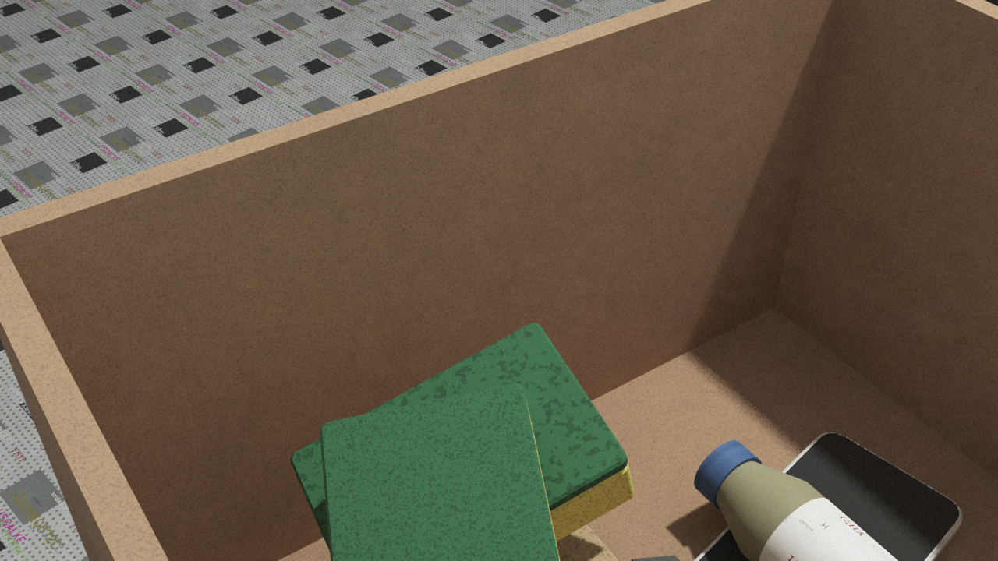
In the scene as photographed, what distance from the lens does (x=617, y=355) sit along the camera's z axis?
1.879 feet

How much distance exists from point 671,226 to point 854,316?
12.5 cm

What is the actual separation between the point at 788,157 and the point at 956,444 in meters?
0.169

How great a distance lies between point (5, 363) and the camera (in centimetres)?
154.7

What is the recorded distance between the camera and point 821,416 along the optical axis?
22.62 inches

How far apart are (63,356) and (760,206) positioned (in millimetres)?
353

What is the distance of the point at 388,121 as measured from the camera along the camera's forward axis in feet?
1.313

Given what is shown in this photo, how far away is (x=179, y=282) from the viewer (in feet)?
1.268

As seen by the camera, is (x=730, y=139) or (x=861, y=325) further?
(x=861, y=325)

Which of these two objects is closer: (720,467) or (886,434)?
(720,467)

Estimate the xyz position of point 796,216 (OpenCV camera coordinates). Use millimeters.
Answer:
(162, -35, 595)

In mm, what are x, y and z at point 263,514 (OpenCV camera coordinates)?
(-103, 103, 482)

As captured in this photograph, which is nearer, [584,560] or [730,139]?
[584,560]

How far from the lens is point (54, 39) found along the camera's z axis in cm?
227.6

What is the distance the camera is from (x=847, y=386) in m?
0.592

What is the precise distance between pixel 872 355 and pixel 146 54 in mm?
1946

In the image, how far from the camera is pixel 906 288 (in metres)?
0.547
